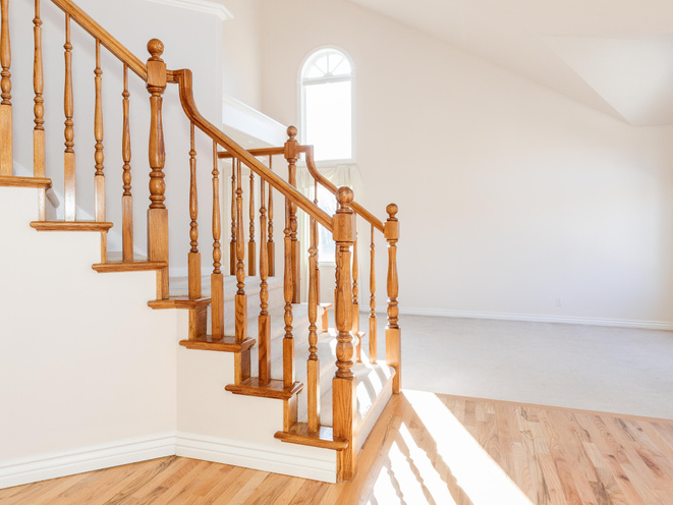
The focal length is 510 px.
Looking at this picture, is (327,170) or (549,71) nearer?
(549,71)

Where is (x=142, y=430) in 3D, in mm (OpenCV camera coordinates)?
(-900, 820, 2287)

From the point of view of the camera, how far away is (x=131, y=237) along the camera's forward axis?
2258 millimetres

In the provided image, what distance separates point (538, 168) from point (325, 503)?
5821mm

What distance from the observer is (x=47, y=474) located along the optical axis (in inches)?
81.5

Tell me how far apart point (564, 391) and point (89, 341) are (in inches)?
124

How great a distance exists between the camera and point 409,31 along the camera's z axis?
720cm

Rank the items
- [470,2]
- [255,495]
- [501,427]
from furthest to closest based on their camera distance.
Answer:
[470,2] > [501,427] > [255,495]

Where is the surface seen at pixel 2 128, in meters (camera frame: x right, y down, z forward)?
(-1.38, -0.51, 2.00)

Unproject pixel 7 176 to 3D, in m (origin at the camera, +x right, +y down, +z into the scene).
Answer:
(-1.33, -0.31, 1.96)

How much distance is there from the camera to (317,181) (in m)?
3.49

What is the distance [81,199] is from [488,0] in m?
4.24

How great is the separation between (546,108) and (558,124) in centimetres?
25

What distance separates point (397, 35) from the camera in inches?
286

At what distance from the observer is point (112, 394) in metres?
2.21

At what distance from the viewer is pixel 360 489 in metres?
2.11

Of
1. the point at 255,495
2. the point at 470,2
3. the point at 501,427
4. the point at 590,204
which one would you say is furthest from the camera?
the point at 590,204

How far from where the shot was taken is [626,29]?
4.72m

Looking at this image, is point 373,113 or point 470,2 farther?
point 373,113

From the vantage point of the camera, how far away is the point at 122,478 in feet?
6.94

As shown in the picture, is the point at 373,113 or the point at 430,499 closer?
the point at 430,499

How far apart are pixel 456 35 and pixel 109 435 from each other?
238 inches

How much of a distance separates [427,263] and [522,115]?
7.34 feet
